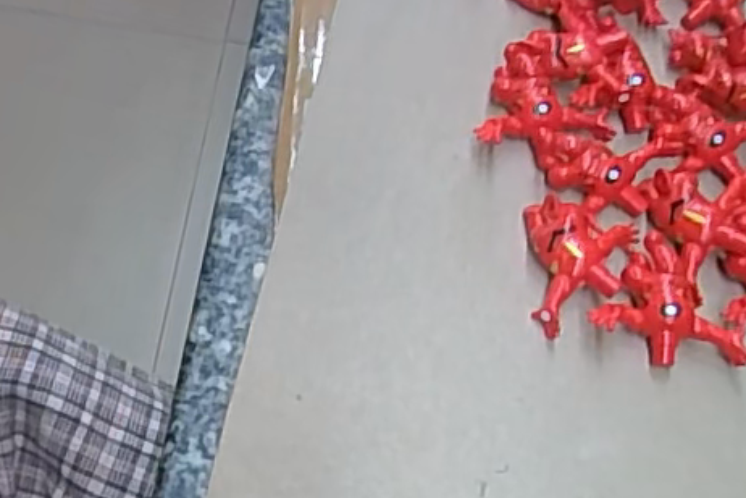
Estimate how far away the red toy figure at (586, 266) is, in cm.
30.3
